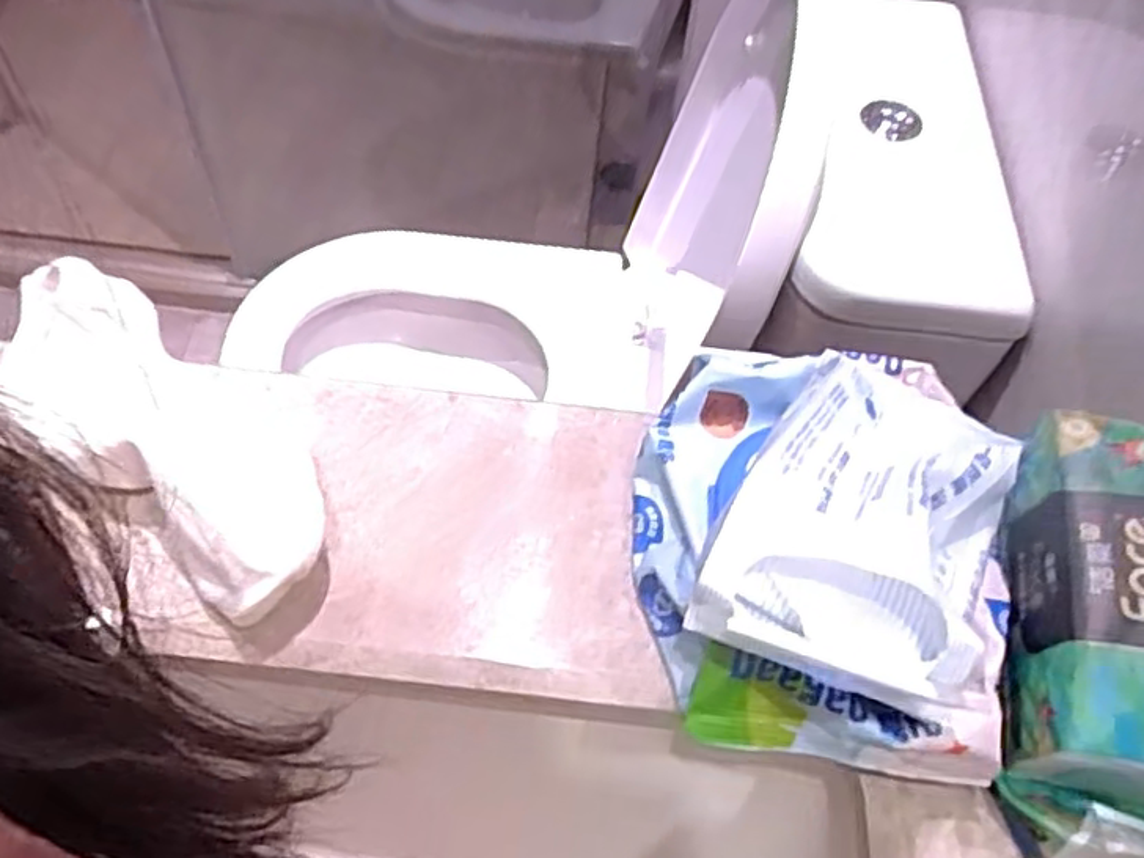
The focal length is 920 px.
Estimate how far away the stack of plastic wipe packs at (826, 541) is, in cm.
35.6
